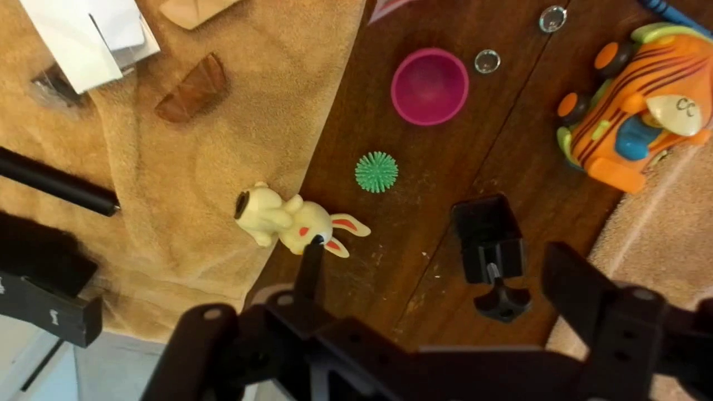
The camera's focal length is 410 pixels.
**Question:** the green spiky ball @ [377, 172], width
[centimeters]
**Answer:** 4.0 cm.

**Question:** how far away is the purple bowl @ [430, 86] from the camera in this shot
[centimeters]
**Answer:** 34.0 cm.

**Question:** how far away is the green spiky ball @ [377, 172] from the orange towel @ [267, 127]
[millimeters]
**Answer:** 108 mm.

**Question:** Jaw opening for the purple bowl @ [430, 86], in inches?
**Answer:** 2.4 in.

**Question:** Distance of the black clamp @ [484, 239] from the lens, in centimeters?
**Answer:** 37.9 cm.

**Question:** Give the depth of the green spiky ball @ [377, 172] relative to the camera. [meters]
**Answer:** 0.368 m.

